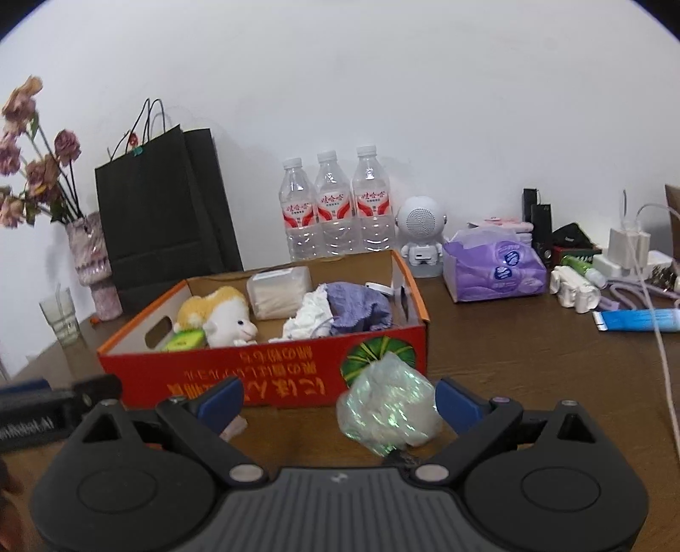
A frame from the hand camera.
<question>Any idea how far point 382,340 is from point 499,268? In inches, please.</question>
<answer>9.2 inches</answer>
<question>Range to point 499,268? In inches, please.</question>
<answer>14.3 inches</answer>
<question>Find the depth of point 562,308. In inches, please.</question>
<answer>13.1 inches</answer>
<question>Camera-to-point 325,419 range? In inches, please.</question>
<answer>9.6 inches</answer>
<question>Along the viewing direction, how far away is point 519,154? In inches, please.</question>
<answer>18.3 inches</answer>
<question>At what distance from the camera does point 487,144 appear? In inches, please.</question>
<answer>18.4 inches</answer>
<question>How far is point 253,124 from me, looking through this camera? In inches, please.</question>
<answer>19.2 inches</answer>
